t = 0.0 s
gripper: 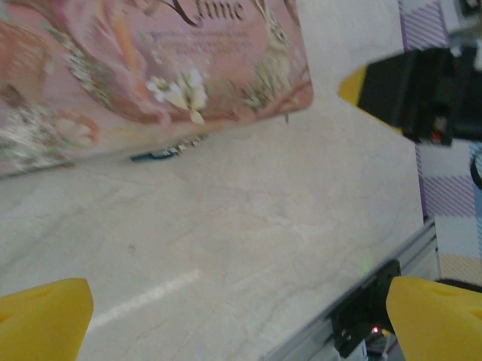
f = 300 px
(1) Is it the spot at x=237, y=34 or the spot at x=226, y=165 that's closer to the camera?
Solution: the spot at x=237, y=34
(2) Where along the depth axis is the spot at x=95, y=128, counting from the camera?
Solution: roughly 14 centimetres
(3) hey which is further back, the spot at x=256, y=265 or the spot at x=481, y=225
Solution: the spot at x=481, y=225
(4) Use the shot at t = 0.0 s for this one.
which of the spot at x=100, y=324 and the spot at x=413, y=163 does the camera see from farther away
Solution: the spot at x=413, y=163
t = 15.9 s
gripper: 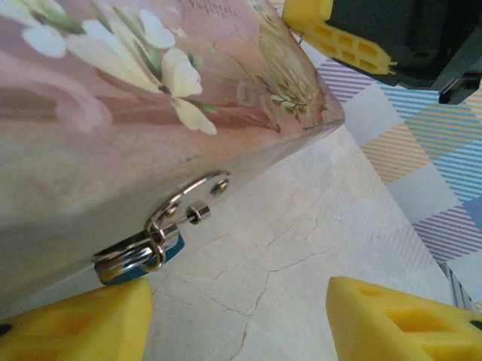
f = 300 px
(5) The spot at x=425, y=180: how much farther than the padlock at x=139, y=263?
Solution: roughly 45 centimetres
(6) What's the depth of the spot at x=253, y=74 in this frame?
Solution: roughly 10 centimetres
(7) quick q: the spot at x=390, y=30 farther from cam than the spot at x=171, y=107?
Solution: yes
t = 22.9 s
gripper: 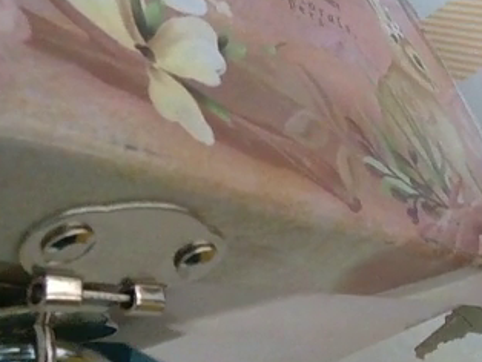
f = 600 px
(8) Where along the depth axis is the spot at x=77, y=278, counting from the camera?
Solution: roughly 6 centimetres
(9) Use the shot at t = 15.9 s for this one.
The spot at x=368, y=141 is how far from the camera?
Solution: roughly 56 centimetres
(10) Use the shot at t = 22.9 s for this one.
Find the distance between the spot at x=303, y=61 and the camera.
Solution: roughly 9 centimetres
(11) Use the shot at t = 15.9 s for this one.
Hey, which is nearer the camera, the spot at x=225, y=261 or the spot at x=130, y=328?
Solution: the spot at x=130, y=328
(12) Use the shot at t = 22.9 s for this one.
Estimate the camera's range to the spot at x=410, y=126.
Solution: roughly 12 centimetres
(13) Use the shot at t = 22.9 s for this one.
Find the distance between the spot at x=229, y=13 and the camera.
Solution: roughly 8 centimetres
